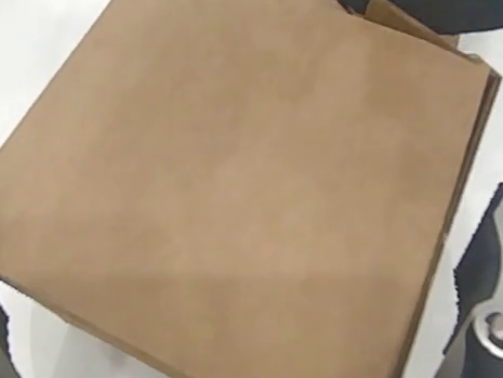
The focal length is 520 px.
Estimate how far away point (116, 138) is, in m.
0.09
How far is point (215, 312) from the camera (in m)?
0.09
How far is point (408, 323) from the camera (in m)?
0.09
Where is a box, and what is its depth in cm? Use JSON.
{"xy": [290, 144], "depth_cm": 10.2}
